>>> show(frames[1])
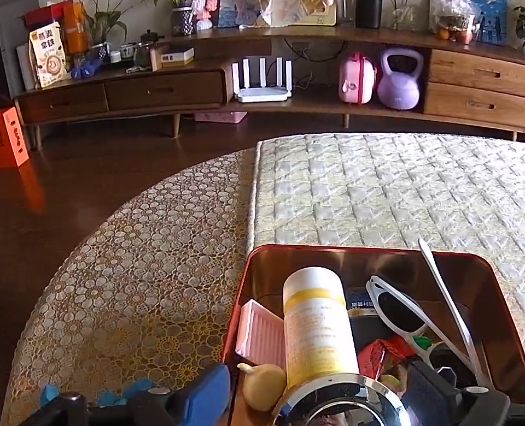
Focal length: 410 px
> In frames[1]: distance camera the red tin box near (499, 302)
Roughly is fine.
By my estimate, the red tin box near (499, 302) is 24 cm from the camera.
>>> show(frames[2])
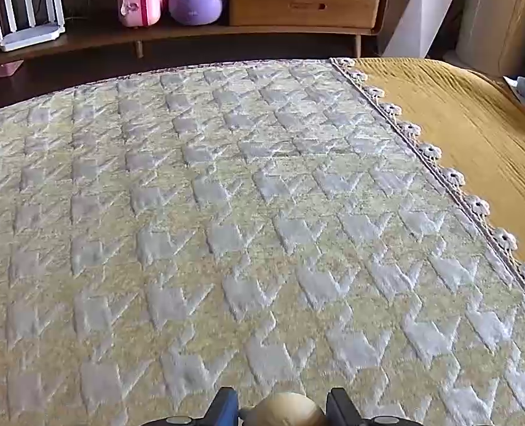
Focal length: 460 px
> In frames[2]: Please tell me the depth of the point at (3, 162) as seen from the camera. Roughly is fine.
The distance between the lens and the point at (3, 162) is 34 cm.
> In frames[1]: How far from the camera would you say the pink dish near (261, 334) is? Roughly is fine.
The z-distance from the camera to the pink dish near (261, 334) is 27 cm.
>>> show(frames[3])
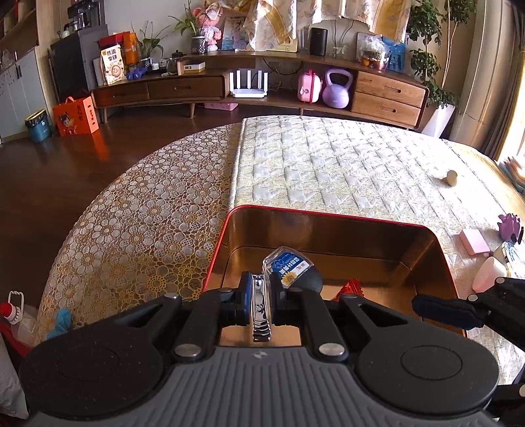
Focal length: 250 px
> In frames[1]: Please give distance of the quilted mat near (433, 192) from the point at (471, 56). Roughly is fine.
The actual distance between the quilted mat near (433, 192) and the point at (471, 56) is close to 132 cm.
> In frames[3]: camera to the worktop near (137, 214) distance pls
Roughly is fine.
The distance from the camera to the worktop near (137, 214) is 28 cm.
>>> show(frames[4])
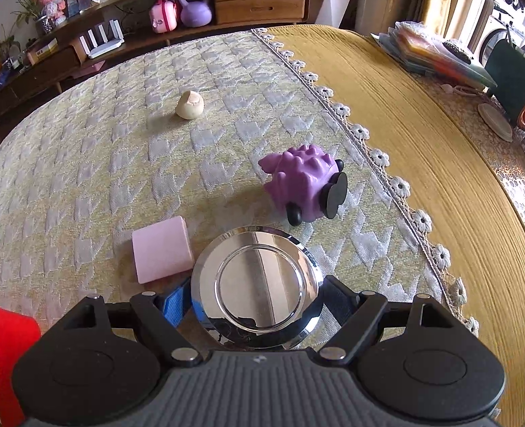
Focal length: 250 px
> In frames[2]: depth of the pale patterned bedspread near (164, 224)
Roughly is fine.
Seen from the camera, the pale patterned bedspread near (164, 224) lies at a depth of 30 cm.
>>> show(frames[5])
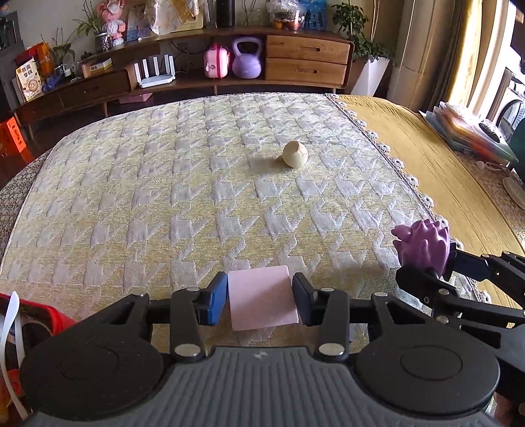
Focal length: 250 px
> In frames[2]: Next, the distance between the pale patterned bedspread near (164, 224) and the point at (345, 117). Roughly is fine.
The pale patterned bedspread near (164, 224) and the point at (345, 117) are 20 cm apart.
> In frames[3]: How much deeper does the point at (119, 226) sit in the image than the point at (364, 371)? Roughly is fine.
Along the optical axis, the point at (119, 226) is offset behind the point at (364, 371) by 22 cm.
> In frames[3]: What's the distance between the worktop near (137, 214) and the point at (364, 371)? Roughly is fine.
The 3D distance between the worktop near (137, 214) and the point at (364, 371) comes to 30 cm.
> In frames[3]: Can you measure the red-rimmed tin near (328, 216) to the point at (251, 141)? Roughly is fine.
The distance separating the red-rimmed tin near (328, 216) and the point at (251, 141) is roughly 25 cm.
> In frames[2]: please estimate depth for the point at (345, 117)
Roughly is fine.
The point at (345, 117) lies at roughly 40 cm from the camera.
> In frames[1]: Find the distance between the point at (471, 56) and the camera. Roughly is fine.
The range from the camera to the point at (471, 56) is 144 cm.
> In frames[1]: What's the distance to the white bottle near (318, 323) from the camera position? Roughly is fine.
The range from the camera to the white bottle near (318, 323) is 25 cm.
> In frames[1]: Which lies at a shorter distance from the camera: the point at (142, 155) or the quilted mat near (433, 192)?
Comparing how far the point at (142, 155) and the quilted mat near (433, 192) are from the camera, the nearer is the quilted mat near (433, 192).
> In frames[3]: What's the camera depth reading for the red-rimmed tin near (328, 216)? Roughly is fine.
The camera sees the red-rimmed tin near (328, 216) at a depth of 19 cm.
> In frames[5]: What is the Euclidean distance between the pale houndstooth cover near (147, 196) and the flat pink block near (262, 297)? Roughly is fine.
The distance separating the pale houndstooth cover near (147, 196) and the flat pink block near (262, 297) is roughly 18 cm.
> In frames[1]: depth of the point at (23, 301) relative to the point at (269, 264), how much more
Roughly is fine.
The front-to-back separation from the point at (269, 264) back to the point at (23, 301) is 79 cm.
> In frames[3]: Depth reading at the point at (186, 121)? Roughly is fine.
The point at (186, 121) lies at roughly 162 cm from the camera.
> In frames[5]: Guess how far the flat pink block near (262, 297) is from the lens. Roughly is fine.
The depth of the flat pink block near (262, 297) is 12 cm.
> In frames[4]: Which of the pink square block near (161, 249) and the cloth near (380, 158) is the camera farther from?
When the pink square block near (161, 249) and the cloth near (380, 158) are compared by camera distance, the farther is the cloth.
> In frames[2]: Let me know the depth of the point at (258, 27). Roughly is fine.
The range from the camera to the point at (258, 27) is 146 cm.
